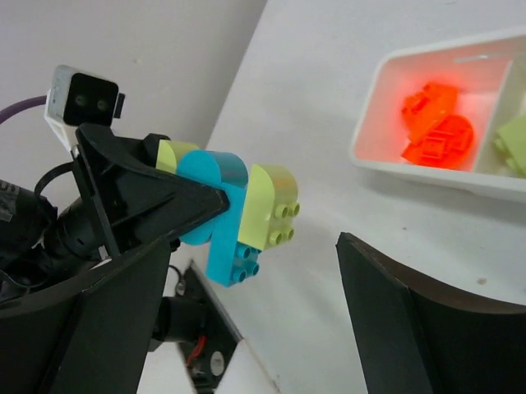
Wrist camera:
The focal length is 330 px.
| longest extent of the yellow-green lego @ [271, 208] (millimetres) | 50 |
| the cyan-blue lego @ [233, 260] depth (millimetres) | 197 |
| est. distance the cyan-blue lego @ [233, 260] to the yellow-green lego @ [271, 208] (millimetres) | 42 |
| the yellow-green lego @ [271, 208] breadth (millimetres) | 34 |
